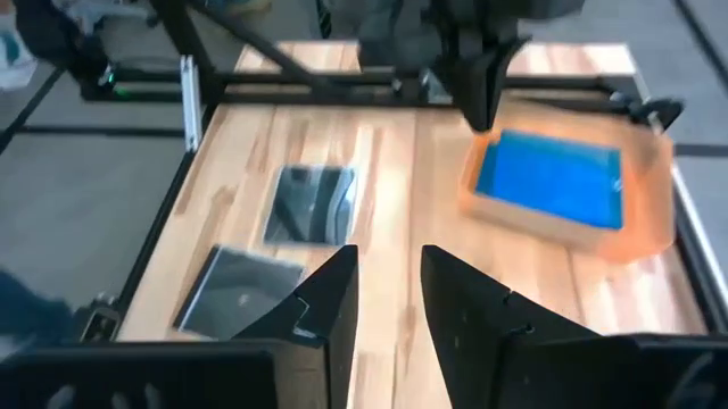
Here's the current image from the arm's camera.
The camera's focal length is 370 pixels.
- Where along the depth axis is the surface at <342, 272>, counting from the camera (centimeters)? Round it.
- 9 cm.
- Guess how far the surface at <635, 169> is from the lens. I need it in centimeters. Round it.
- 54 cm.
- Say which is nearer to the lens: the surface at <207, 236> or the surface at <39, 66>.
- The surface at <207, 236>.
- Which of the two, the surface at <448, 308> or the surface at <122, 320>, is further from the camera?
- The surface at <122, 320>.
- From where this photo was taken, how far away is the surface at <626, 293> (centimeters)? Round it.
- 46 cm.
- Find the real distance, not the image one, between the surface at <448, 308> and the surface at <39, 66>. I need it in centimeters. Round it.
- 307 cm.
